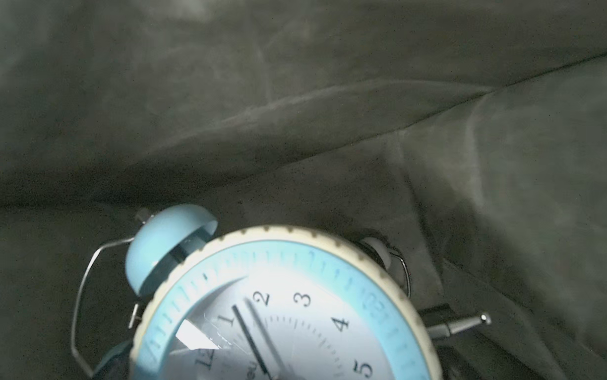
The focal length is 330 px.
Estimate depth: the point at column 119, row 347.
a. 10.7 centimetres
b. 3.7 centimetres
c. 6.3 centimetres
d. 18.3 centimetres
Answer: a
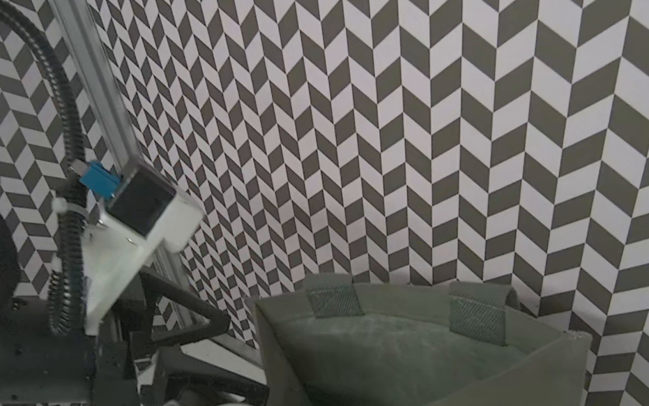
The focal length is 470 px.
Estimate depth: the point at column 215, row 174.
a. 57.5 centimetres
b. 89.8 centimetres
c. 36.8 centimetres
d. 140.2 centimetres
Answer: a
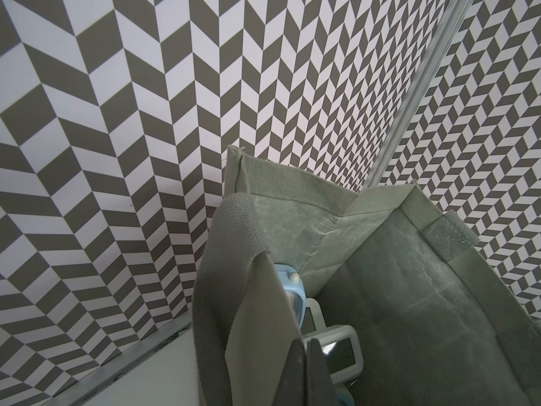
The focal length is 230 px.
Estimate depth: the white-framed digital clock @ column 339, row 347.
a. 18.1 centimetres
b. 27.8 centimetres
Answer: b
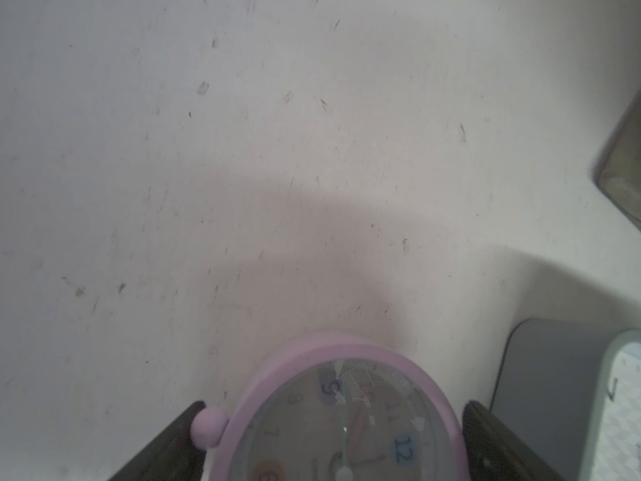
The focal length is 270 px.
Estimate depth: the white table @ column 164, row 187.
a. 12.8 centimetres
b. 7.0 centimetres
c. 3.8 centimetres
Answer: a
